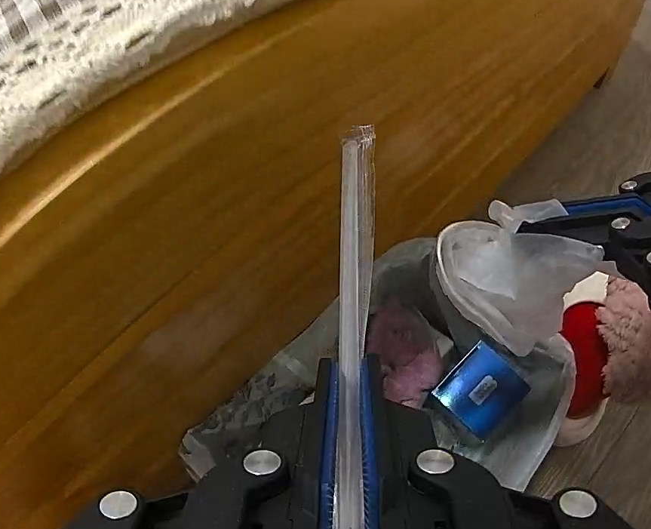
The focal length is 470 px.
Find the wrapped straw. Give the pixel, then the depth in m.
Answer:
(357,291), 0.133 m

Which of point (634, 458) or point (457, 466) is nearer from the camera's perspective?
point (457, 466)

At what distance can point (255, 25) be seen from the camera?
0.14 m

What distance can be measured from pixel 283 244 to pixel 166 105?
0.367 feet

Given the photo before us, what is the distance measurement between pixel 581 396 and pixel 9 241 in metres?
0.45

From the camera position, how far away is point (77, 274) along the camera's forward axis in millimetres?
139

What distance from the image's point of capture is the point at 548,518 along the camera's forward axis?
66 mm

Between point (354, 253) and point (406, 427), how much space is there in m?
0.06

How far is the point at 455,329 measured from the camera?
1.280 ft

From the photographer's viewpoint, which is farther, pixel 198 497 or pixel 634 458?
pixel 634 458

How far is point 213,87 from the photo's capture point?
13.3 centimetres

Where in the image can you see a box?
(480, 392)

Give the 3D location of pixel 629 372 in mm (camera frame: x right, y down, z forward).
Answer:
(249, 90, 316)

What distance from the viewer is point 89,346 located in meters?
0.17

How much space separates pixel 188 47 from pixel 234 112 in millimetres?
28

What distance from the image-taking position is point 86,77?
112 millimetres

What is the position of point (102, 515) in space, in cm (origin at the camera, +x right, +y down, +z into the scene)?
(-3.8, 4.3, 6.4)

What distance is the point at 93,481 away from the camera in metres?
0.24

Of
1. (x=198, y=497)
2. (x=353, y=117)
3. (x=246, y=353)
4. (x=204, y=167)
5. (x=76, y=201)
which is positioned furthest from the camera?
(x=246, y=353)

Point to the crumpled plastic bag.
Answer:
(511, 269)
